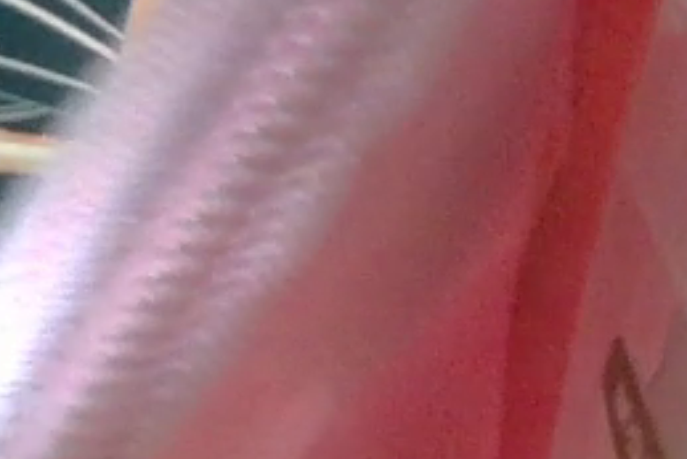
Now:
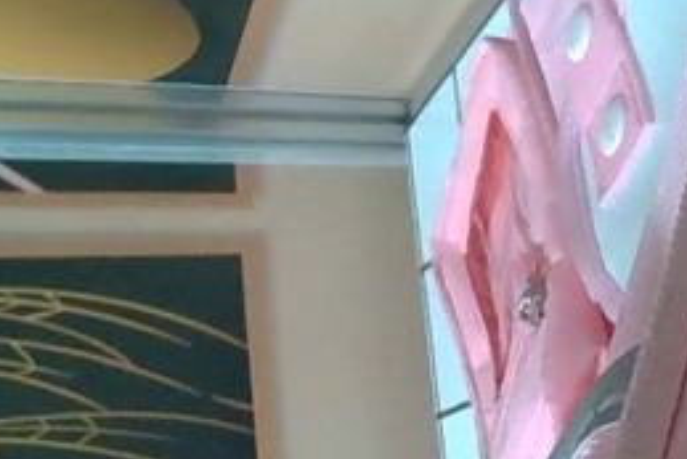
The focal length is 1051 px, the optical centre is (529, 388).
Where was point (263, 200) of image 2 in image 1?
hidden
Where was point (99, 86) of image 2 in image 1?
out of view
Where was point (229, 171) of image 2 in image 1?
hidden
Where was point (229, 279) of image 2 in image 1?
out of view
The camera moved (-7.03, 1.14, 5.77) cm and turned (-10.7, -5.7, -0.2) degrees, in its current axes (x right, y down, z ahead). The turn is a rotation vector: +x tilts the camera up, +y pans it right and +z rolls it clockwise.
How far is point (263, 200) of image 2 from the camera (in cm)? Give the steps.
Same point in image 1: hidden, so can't triangulate
Estimated depth ≈ 75.7 cm
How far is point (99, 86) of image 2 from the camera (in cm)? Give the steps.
Same point in image 1: out of view, so can't triangulate
Estimated depth ≈ 68.7 cm
